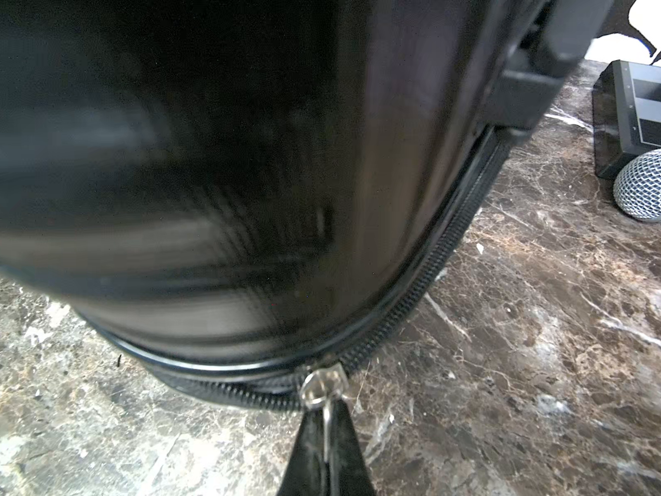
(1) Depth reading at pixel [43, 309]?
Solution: Roughly 19.1 cm from the viewpoint.
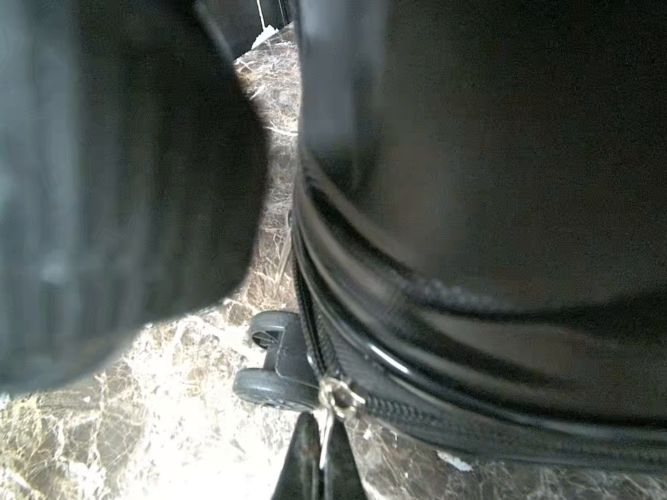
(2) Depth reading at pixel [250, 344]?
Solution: Roughly 20.4 cm from the viewpoint.
